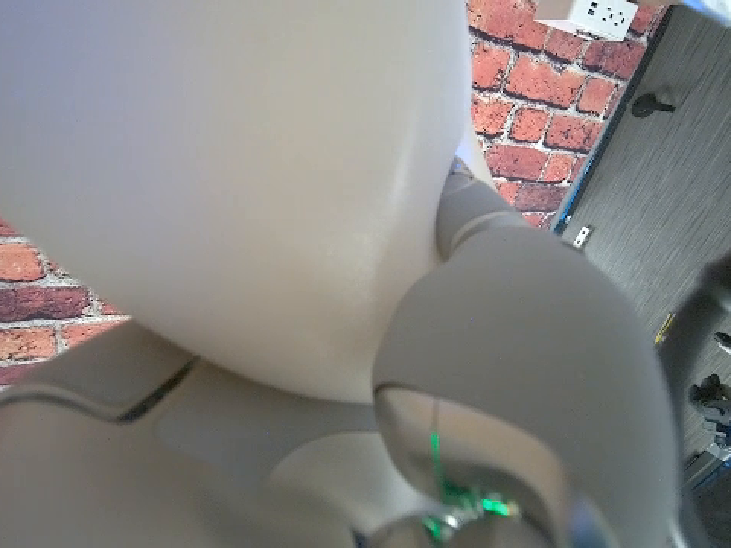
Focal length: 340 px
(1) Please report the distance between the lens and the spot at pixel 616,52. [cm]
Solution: About 69.9 cm
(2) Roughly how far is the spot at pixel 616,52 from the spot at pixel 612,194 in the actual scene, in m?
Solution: About 1.176 m
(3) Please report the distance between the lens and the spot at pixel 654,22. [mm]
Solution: About 690 mm
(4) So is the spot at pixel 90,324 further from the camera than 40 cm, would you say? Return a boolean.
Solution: True
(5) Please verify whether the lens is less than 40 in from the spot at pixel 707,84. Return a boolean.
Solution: False
